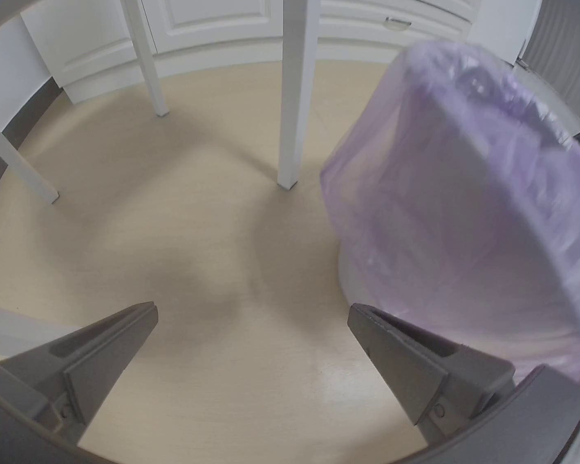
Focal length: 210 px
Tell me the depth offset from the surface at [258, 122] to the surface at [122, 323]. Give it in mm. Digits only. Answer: -341
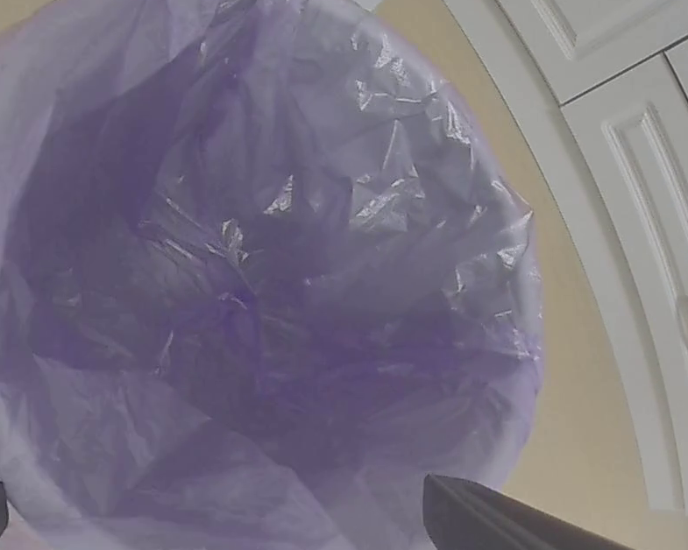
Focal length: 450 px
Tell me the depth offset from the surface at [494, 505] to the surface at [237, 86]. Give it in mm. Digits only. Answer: 109
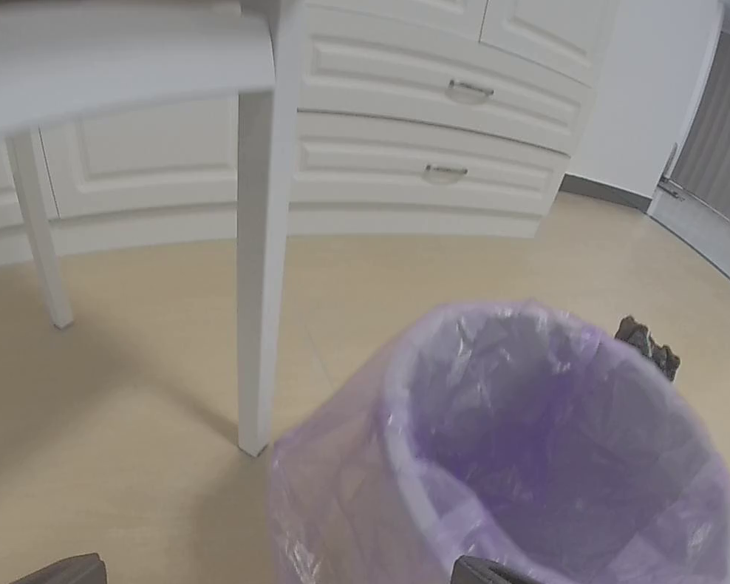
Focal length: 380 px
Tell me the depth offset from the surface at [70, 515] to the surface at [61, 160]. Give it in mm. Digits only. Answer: 275
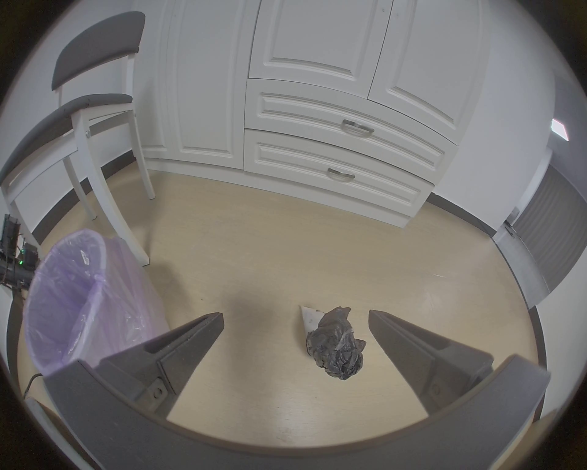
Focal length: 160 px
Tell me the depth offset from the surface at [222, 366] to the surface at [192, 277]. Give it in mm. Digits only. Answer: 122
